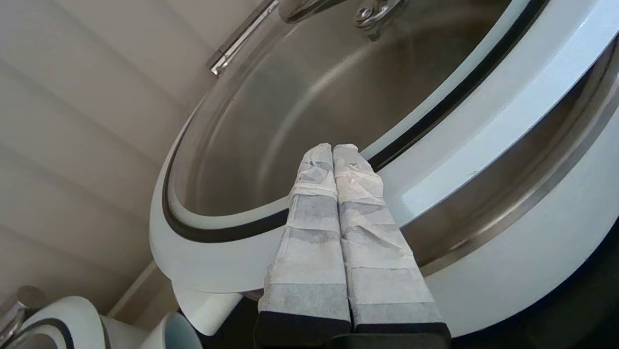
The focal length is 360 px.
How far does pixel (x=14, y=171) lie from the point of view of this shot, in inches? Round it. 15 inches
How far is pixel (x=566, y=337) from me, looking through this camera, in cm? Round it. 20 centimeters
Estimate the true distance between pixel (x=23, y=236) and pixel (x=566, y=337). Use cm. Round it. 51 centimeters
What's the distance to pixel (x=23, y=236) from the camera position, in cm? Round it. 40 centimeters
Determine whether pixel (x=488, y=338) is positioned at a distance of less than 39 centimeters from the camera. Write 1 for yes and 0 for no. 1
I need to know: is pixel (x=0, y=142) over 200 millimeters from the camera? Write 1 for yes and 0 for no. 1
